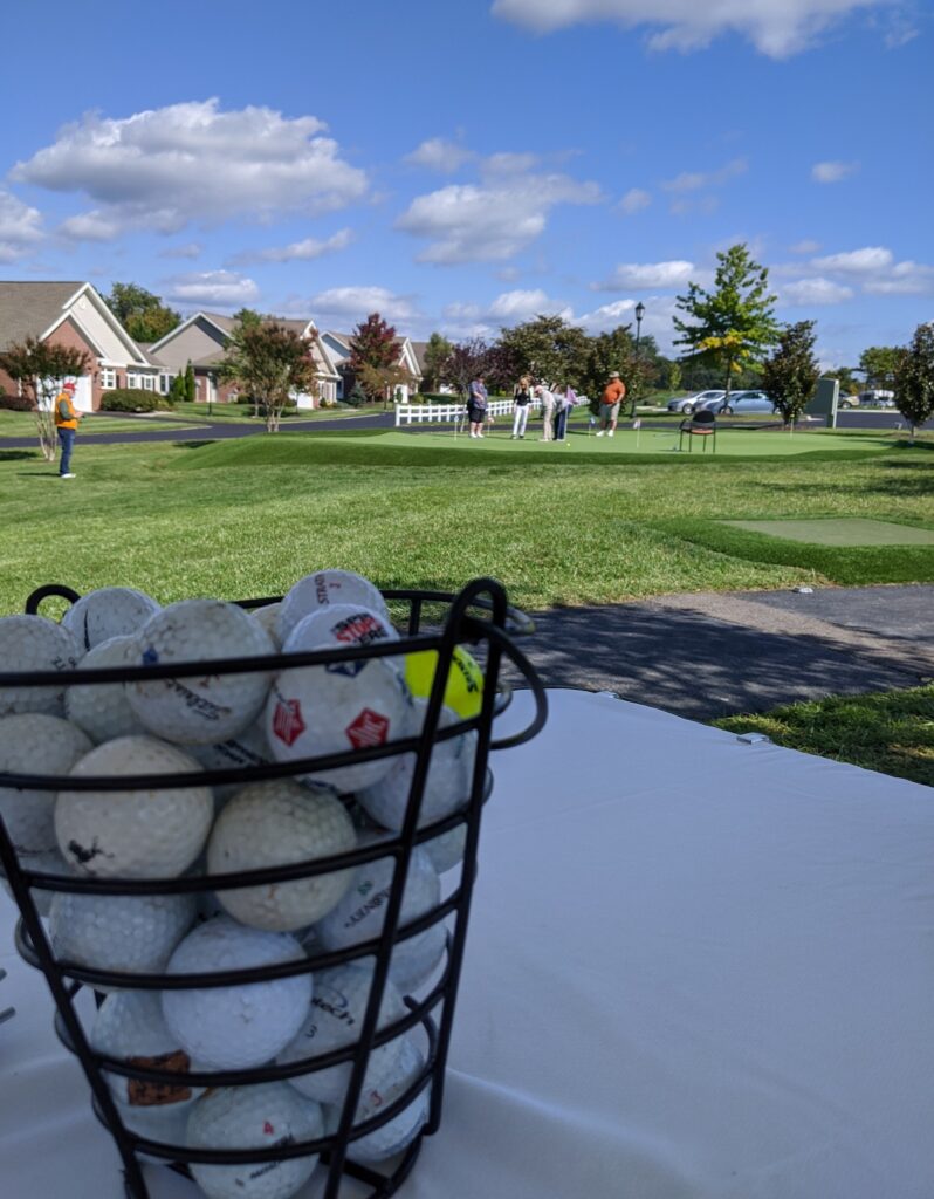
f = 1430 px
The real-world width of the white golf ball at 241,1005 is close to 4.5 centimetres.
